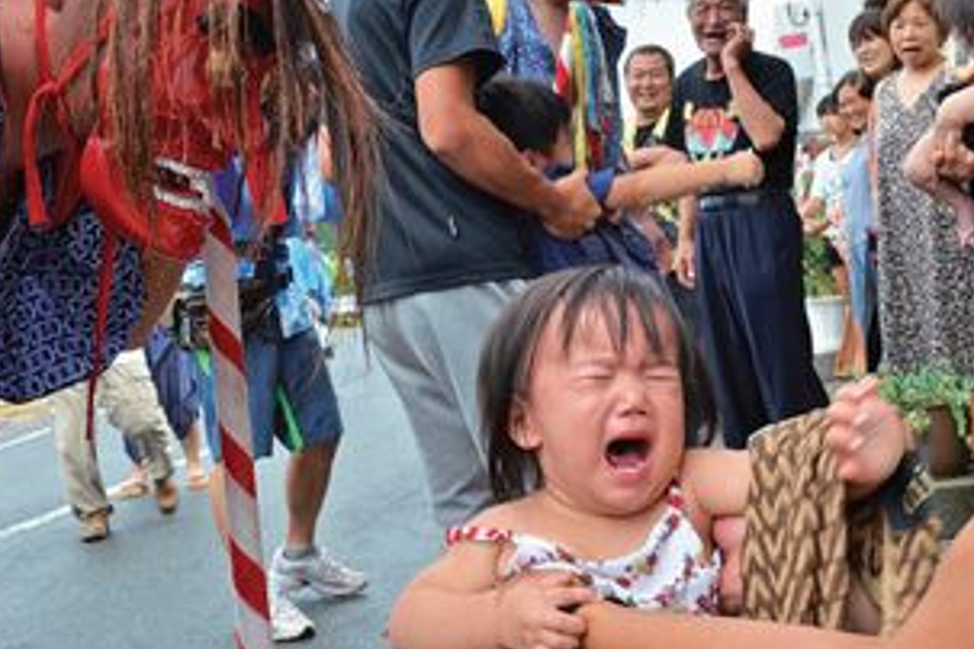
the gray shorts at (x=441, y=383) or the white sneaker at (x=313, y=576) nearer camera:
the gray shorts
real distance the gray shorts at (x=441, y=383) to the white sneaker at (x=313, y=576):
1.25 m
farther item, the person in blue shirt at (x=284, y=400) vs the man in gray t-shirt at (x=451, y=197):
the person in blue shirt
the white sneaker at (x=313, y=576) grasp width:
0.10 m
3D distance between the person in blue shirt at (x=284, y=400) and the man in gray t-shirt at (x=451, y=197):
1.10 m
